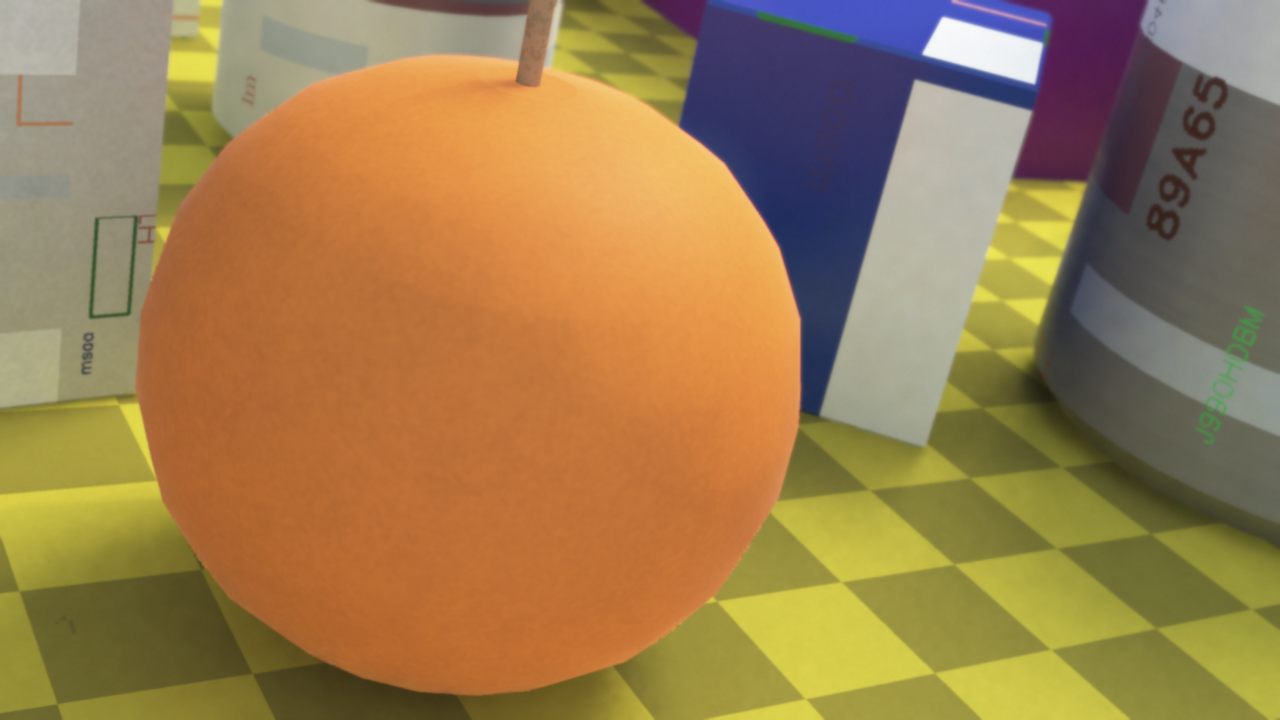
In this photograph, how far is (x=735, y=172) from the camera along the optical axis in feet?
0.787

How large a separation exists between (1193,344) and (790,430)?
103 mm

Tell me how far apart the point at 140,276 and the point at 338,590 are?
80 millimetres

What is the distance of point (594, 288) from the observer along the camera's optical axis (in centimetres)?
13.9

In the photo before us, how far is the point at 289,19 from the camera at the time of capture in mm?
279

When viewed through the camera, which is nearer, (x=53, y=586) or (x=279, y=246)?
(x=279, y=246)

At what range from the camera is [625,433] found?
140 mm

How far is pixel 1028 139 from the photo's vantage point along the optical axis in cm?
39.6

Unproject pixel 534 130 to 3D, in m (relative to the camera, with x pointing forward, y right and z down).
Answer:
(0.147, -0.010, -0.021)

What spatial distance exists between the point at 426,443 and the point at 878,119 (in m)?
0.117

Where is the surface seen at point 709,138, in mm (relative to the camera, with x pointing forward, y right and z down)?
(239, 10, -33)

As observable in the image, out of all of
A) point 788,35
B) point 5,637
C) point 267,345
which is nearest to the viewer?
point 267,345

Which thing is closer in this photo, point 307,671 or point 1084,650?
point 307,671

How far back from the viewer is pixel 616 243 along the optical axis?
14.2 cm

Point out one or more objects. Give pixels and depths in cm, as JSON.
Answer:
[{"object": "box", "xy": [871, 175], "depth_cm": 23.4}]

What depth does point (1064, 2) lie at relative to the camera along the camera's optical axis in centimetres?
38.1

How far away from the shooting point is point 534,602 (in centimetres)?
14.3

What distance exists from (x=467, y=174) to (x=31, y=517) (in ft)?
0.256
